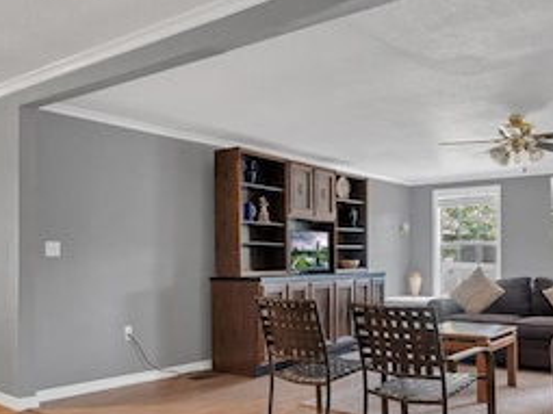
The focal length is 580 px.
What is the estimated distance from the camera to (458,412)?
162 inches

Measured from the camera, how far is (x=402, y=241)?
365 inches

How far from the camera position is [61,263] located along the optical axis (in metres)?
5.02

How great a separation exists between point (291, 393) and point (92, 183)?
8.35 feet

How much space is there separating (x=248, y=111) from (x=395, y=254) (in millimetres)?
4742

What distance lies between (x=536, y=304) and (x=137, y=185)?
460 cm

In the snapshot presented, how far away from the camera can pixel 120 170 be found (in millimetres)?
5537

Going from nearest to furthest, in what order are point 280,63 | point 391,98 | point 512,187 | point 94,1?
point 94,1 → point 280,63 → point 391,98 → point 512,187

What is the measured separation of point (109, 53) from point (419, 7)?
6.19ft

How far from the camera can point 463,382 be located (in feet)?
10.5

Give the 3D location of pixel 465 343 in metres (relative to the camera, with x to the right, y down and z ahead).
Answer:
(1.40, 1.01, 4.13)

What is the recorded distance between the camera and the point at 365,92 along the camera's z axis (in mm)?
4473

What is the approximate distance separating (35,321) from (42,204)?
944 mm

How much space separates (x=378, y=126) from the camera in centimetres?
561

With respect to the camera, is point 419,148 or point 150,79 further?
point 419,148

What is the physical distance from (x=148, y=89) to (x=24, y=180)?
1.17 m

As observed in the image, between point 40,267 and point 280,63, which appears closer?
point 280,63

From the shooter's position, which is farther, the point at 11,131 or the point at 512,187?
the point at 512,187

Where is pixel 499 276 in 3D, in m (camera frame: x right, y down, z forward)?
(3.33, 1.04, 8.37)

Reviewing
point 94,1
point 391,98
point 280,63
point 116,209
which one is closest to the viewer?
point 94,1

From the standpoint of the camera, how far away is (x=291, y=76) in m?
4.18

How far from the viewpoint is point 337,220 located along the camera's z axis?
25.7 ft

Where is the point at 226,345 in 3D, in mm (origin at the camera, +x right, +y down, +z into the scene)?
(-492, 1448, 5980)
